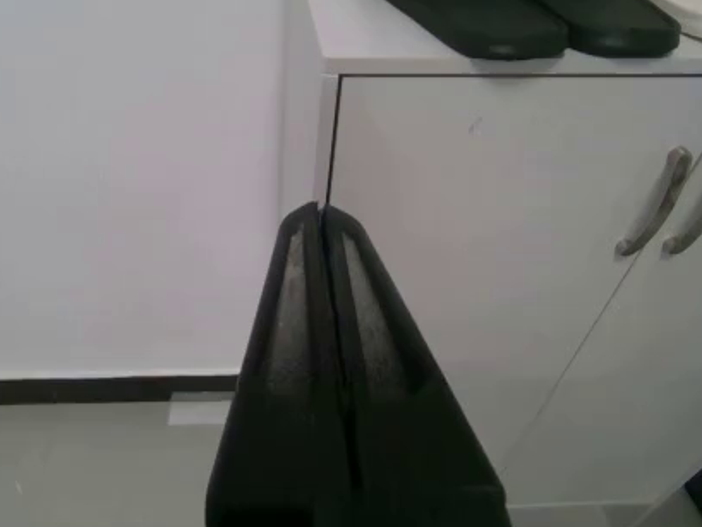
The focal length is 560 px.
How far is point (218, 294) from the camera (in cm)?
71.1
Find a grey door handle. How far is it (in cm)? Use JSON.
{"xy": [678, 160], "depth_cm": 31.2}
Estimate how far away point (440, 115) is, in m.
0.287
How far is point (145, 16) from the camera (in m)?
0.492
